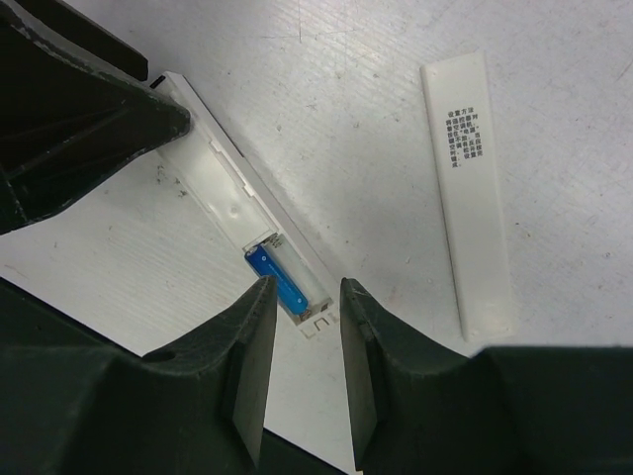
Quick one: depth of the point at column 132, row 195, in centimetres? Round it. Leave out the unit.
22
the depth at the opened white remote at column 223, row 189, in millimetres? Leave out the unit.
200
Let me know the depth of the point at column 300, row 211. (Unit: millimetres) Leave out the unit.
213
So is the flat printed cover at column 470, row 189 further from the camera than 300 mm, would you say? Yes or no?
No.
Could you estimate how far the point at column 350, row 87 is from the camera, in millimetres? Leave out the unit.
192
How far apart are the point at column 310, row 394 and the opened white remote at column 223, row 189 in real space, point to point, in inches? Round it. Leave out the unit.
5
